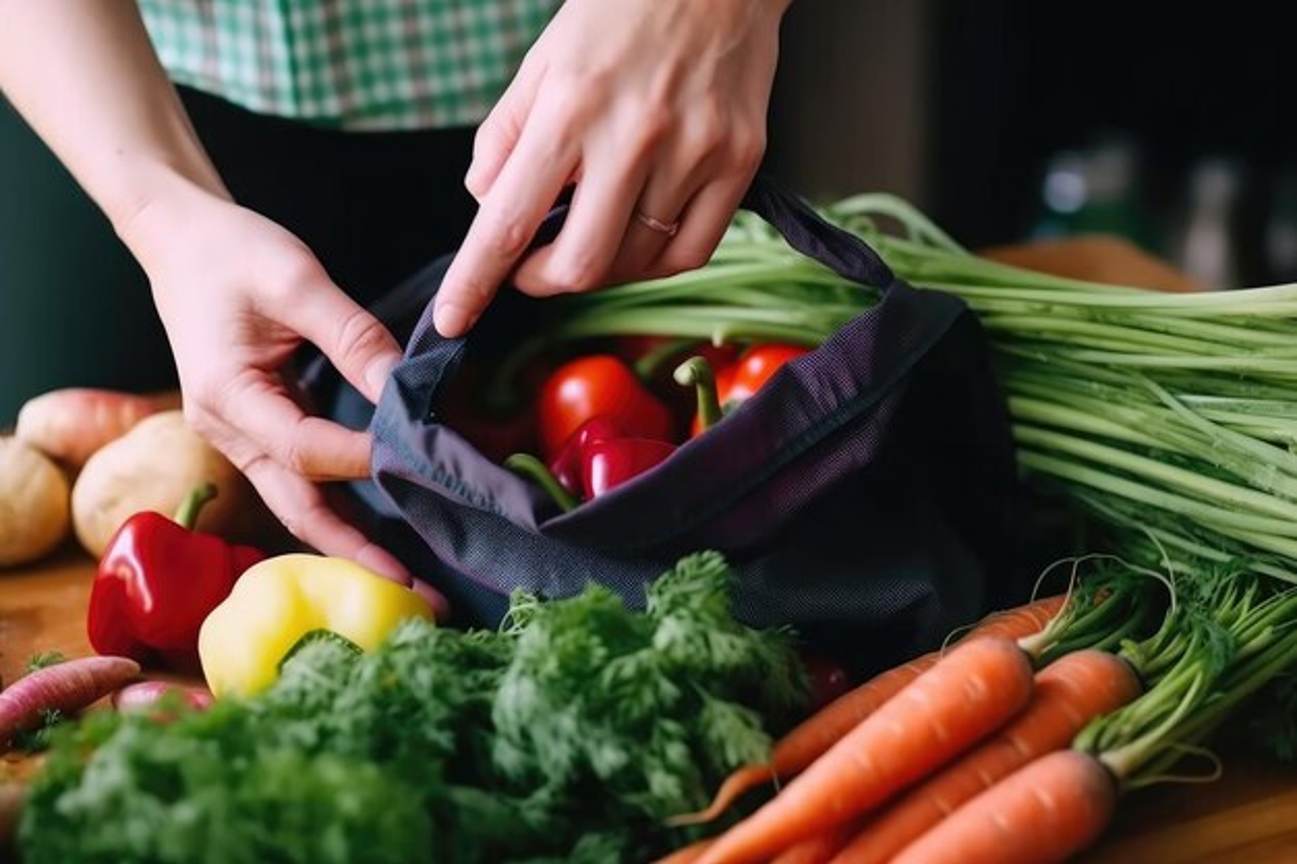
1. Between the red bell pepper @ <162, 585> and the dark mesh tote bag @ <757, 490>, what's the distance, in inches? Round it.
9
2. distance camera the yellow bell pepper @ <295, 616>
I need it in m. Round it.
0.87
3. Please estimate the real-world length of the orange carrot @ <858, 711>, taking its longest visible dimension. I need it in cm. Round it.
16
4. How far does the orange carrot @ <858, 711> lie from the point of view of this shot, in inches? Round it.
33
